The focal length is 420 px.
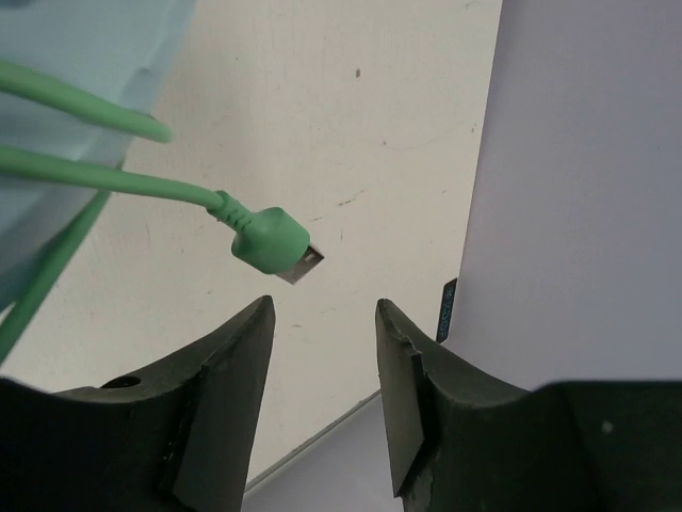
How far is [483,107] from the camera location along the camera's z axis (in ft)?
1.605

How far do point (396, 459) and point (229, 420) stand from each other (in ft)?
0.143

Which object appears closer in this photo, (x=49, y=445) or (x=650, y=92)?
(x=49, y=445)

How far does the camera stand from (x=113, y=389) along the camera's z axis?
6.9 centimetres

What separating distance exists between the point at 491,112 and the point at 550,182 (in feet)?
0.358

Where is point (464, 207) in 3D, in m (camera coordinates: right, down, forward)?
(0.159, -0.071, 0.540)

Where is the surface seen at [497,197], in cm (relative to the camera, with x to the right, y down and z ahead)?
(19.7, -8.2, 52.6)

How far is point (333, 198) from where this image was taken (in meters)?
0.376

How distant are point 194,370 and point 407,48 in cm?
37.4

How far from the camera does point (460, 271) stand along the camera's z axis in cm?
59.8

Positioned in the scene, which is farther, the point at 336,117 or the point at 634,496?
the point at 336,117

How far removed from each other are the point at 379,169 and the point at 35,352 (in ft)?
1.010

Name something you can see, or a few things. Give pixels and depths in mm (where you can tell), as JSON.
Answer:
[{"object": "cord", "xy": [96, 175]}, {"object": "green plug", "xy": [272, 244]}, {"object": "wall", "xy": [582, 161], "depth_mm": 443}]

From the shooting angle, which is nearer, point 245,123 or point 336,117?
point 245,123

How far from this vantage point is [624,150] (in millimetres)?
413

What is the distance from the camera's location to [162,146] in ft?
0.853

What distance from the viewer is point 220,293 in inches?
12.91

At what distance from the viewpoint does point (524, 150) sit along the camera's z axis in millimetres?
484
